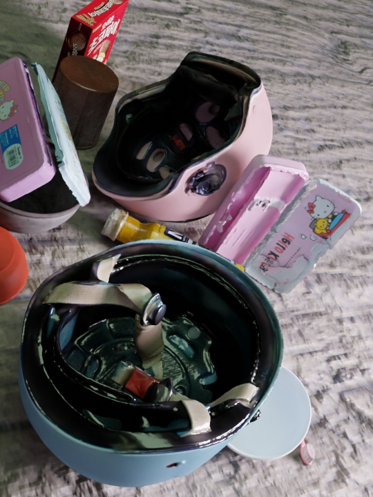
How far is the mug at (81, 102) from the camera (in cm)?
93.5
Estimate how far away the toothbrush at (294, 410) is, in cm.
74.7
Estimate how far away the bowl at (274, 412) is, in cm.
68.6
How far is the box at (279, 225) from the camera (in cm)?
81.5
